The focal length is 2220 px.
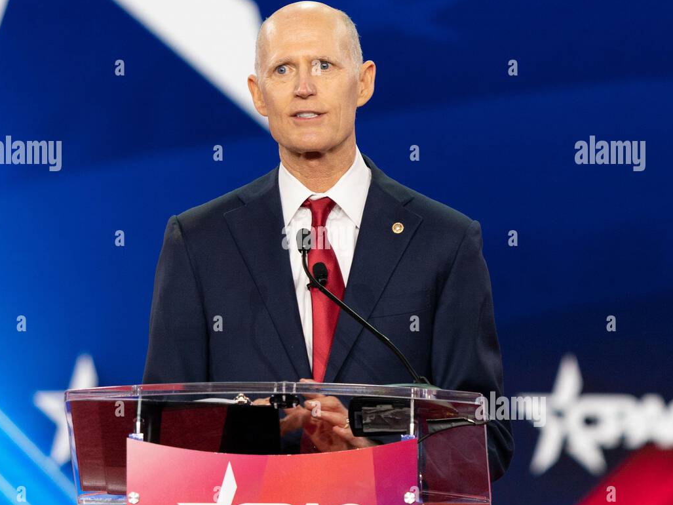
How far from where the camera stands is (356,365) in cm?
546

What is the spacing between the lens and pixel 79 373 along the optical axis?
7.78m

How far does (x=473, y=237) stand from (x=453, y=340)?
39 centimetres

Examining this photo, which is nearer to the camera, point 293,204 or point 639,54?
point 293,204

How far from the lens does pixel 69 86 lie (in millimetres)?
7790

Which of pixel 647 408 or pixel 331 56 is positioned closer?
pixel 331 56

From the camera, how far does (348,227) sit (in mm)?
5954

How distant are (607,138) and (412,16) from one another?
796 mm

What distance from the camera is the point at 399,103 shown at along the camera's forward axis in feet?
25.4

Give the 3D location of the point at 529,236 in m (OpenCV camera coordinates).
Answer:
(0.67, -0.06, 7.74)

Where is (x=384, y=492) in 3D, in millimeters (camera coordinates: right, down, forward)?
(78, 384, 3557)

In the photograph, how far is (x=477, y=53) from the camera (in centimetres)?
772

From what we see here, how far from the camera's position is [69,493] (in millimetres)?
7767

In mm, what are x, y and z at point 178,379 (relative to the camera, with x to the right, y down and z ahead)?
(-396, 318, 5557)

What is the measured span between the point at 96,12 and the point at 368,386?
428 cm

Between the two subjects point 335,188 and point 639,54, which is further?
point 639,54

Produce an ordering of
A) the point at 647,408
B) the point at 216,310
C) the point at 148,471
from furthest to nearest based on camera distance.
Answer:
the point at 647,408, the point at 216,310, the point at 148,471

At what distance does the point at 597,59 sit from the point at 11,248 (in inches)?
84.9

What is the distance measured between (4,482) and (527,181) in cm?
211

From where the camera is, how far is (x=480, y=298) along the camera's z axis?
5678 mm

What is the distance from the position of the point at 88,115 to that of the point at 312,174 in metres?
1.94

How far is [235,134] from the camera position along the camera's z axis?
25.5 ft

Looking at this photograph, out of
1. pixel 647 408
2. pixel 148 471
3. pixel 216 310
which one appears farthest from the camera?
pixel 647 408
